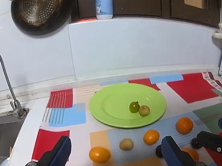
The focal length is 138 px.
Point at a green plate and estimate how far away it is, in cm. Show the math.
Pixel: (109, 103)
Endpoints: (88, 105), (166, 105)
Apparent size = 166 - 88 = 78 px
Physical size: about 21.7 cm
Distance from the camera = focal length * physical size / apparent size = 138 * 21.7 / 78 = 38.4 cm
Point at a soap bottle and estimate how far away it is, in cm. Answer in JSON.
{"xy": [103, 0], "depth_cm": 36.4}
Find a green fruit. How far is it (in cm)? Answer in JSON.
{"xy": [134, 107], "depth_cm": 36.3}
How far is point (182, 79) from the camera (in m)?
0.528
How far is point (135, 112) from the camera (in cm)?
36.9
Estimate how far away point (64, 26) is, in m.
0.381
